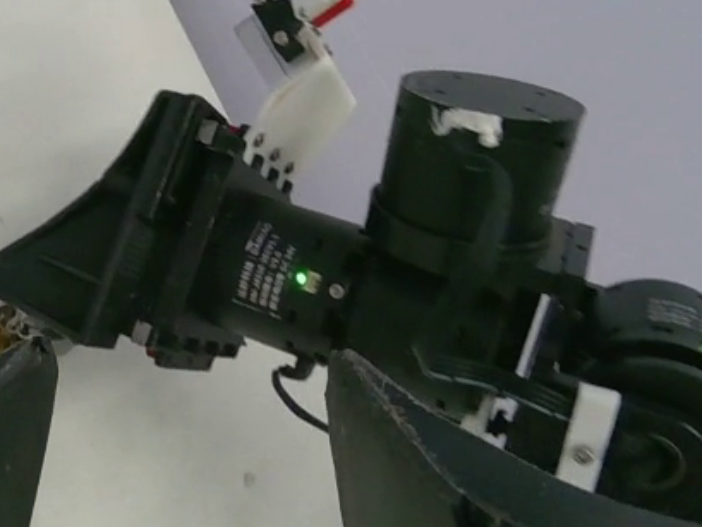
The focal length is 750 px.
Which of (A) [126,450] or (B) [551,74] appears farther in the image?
(B) [551,74]

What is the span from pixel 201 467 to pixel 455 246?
0.831 feet

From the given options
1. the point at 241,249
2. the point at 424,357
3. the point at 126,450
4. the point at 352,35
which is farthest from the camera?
the point at 352,35

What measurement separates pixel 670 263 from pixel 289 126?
373mm

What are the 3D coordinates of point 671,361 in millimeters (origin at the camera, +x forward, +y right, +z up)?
(236, 92, -29)

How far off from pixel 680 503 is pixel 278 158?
17.9cm

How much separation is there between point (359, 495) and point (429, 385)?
141 millimetres

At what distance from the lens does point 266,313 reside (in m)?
0.268

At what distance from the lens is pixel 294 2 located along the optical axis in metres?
0.294

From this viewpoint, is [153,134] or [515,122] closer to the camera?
[515,122]

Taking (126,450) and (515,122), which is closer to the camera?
(515,122)

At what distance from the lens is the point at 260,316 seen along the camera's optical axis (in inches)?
10.61

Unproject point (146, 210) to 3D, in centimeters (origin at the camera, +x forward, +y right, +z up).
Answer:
(25.6, -7.3, 1.9)

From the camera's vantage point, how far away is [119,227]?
10.42 inches

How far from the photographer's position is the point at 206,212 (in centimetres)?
26.4

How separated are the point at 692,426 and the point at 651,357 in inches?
0.84

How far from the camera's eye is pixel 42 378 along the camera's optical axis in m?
0.133

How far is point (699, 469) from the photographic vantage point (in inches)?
8.68

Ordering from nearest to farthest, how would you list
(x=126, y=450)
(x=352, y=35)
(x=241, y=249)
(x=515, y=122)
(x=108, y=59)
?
(x=515, y=122)
(x=241, y=249)
(x=126, y=450)
(x=108, y=59)
(x=352, y=35)

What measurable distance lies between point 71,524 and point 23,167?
0.188 meters

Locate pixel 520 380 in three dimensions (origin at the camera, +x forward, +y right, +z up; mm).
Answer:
(237, 50, -35)

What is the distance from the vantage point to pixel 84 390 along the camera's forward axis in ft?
1.204

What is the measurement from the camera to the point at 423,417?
0.352 feet
